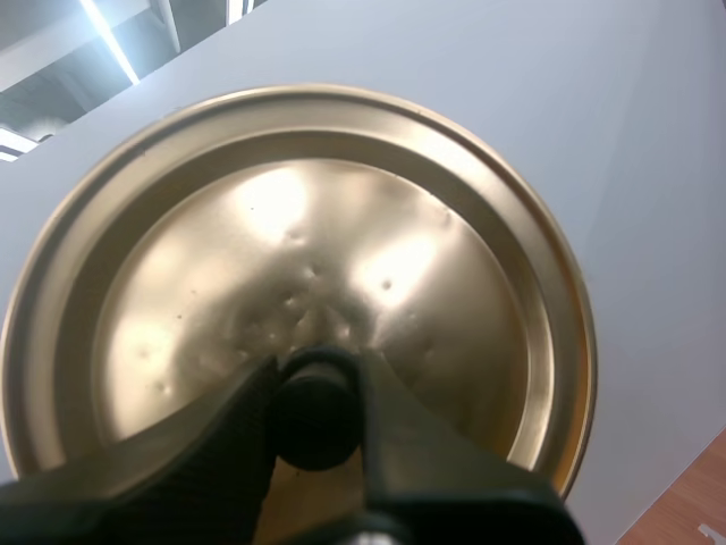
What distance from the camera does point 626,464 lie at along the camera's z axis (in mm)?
599

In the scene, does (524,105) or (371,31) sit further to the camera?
(524,105)

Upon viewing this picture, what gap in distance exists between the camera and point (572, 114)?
50.1 cm

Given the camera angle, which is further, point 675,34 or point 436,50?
point 675,34

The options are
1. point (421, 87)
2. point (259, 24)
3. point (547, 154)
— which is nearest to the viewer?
point (259, 24)

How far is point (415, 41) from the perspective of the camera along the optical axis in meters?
0.435

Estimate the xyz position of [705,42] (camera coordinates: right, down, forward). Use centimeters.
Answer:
(42.2, -28.9, 55.3)

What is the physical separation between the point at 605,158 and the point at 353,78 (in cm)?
31.7

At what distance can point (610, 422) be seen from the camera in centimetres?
57.9

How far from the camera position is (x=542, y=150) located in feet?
1.619

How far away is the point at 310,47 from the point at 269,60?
4.1 cm

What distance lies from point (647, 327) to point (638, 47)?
0.350m

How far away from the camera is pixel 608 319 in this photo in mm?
554

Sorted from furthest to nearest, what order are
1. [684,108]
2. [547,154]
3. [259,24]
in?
[684,108]
[547,154]
[259,24]

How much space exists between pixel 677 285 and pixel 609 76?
0.290 metres

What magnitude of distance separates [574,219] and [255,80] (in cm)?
38.2

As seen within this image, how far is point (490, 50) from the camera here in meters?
0.461

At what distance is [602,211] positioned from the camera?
1.742 ft

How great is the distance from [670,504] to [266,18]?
78.1 centimetres

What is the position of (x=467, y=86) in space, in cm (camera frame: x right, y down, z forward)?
(10.1, -19.2, 45.7)

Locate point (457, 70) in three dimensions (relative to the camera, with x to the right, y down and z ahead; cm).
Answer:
(8.9, -20.6, 45.2)

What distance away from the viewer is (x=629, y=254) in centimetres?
55.2

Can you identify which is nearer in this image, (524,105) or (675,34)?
(524,105)
